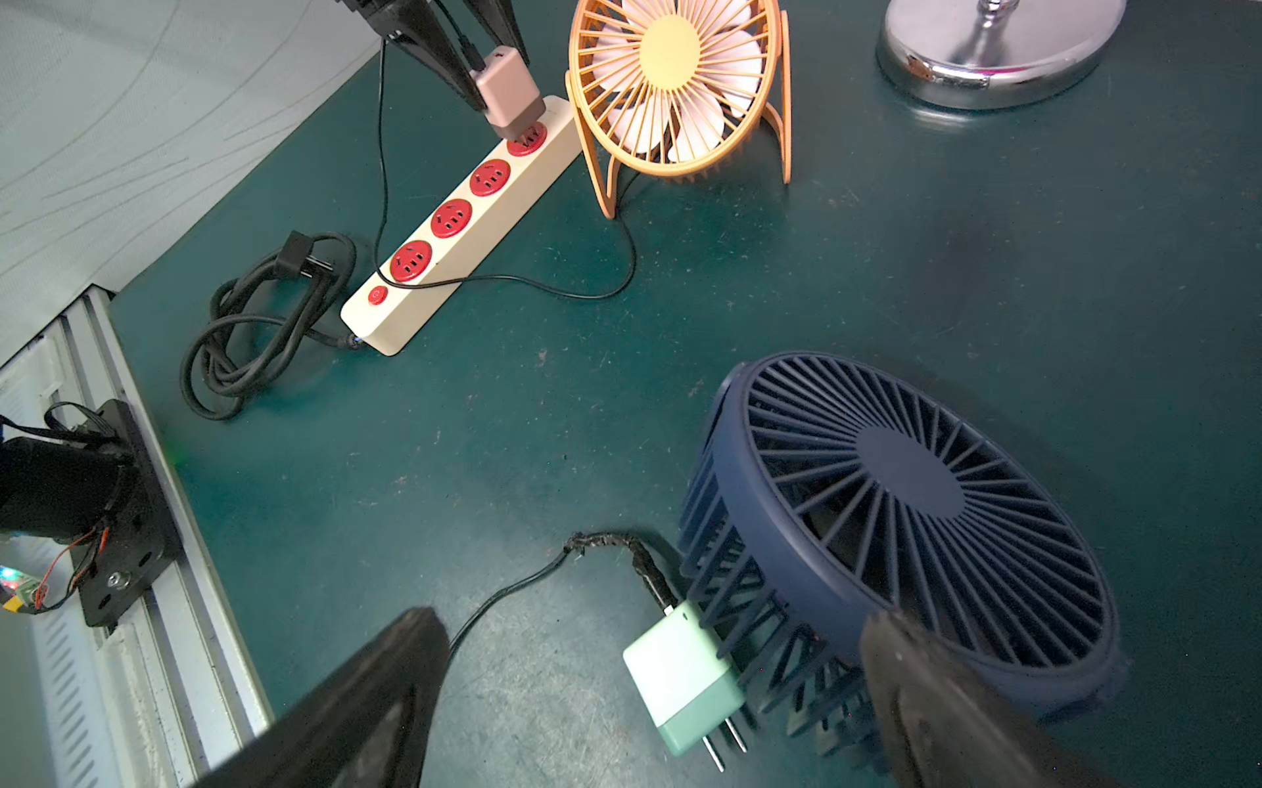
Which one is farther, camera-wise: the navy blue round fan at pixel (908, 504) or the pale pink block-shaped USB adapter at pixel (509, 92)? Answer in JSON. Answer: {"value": "pale pink block-shaped USB adapter"}
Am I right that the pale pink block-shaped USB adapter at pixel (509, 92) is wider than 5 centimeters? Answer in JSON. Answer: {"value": false}
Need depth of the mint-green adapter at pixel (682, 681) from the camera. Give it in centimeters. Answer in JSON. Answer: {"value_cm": 20.0}
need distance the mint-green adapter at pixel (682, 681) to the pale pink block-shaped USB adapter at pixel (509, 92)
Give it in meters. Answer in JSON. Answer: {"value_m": 0.367}
